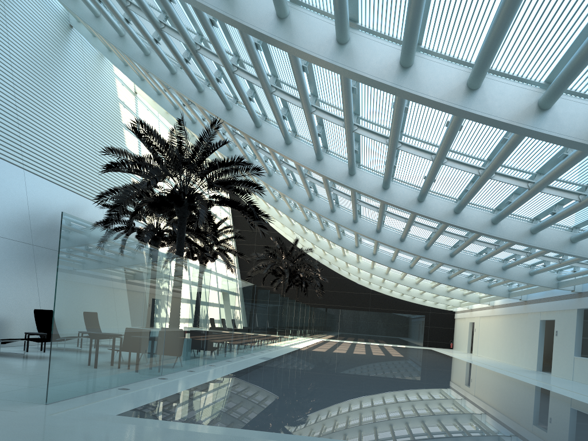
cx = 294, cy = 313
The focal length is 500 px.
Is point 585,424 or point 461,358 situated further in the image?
point 461,358

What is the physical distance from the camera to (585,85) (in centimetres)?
645

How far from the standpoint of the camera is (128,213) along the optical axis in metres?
19.6

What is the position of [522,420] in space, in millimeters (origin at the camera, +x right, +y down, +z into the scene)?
(4054, 1889, 8891)

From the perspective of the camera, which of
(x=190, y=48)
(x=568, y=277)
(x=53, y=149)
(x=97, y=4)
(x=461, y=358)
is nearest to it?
(x=190, y=48)

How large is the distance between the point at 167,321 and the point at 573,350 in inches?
592

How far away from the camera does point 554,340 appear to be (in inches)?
793

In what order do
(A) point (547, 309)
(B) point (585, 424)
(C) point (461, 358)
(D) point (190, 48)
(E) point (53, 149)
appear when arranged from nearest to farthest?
(B) point (585, 424), (D) point (190, 48), (E) point (53, 149), (A) point (547, 309), (C) point (461, 358)

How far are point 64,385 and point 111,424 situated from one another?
5.52 ft

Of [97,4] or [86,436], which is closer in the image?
[86,436]

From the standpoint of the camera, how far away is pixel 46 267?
55.4ft

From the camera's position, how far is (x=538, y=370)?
21990 mm

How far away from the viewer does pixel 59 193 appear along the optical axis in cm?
1832

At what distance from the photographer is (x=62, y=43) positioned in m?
20.1

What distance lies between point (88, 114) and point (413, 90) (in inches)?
736

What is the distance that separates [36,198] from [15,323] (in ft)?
15.1

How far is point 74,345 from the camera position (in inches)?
291

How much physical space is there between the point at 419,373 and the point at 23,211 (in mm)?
13991

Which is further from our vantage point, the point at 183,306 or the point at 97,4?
the point at 97,4

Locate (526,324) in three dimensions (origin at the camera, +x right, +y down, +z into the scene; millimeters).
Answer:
(11125, 502, 23978)

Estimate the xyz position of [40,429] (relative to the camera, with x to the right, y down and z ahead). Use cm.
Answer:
(-277, 127, 548)

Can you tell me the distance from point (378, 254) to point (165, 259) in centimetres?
1620

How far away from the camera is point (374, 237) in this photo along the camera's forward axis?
18992 mm
